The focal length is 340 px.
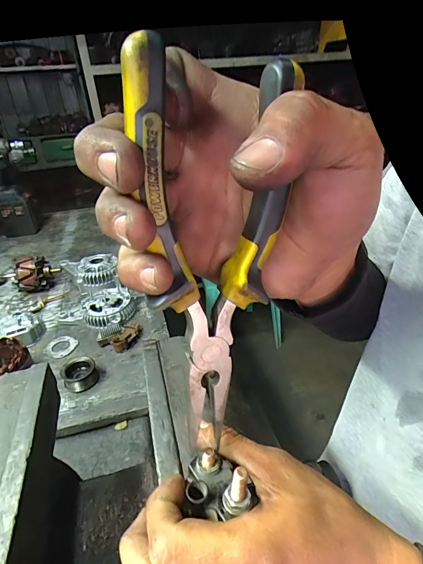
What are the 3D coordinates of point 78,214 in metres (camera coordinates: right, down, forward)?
(-0.586, -0.297, 1.510)

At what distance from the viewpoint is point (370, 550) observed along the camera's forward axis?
0.618 feet

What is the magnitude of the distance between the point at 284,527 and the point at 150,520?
6.9 centimetres

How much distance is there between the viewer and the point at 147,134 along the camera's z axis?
12.0cm

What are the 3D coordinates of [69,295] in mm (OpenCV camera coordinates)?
(-379, 35, 915)

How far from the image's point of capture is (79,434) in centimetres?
57.7

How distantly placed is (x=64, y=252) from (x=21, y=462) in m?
1.038

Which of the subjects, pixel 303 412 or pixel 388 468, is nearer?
pixel 388 468

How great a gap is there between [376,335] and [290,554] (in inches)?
7.78

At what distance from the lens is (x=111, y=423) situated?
0.586 meters

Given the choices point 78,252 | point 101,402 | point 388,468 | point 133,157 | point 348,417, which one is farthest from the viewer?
point 78,252

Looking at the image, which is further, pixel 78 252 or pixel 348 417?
pixel 78 252

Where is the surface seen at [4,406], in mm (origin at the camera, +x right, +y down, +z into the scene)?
(-173, 104, 287)

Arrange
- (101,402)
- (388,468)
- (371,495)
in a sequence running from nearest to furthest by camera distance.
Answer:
1. (388,468)
2. (371,495)
3. (101,402)

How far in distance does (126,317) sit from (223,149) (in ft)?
2.207

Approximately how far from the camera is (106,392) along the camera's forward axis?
612 mm

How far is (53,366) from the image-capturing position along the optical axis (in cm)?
67.9

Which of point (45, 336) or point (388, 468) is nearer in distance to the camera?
point (388, 468)

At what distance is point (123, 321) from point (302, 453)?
116.9cm

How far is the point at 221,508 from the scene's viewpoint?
18.6cm

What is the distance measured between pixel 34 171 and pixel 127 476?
217.8 centimetres

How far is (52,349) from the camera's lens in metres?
0.723

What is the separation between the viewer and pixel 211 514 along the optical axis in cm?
18.7
